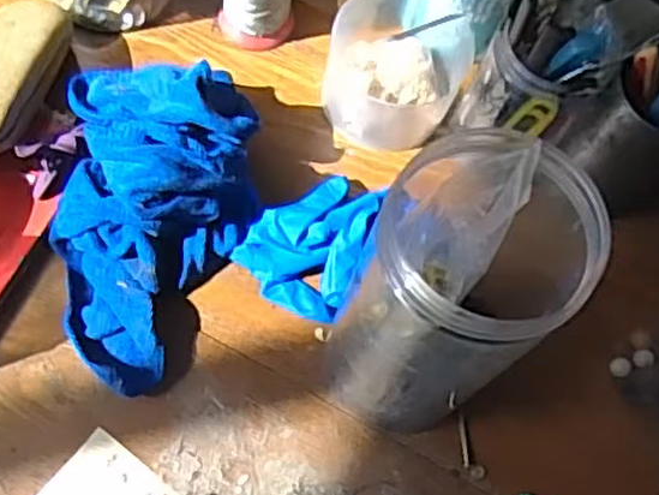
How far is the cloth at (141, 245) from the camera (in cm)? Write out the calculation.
Edges: (172, 64), (132, 396)
Actual size ≈ 21.8 cm
Apparent size = √((172 − 132)² + (396 − 64)²) = 334 px
Focal length ≈ 790 px
Distance from the camera = focal length × actual size / apparent size = 790 × 21.8 / 334 = 51.6 cm
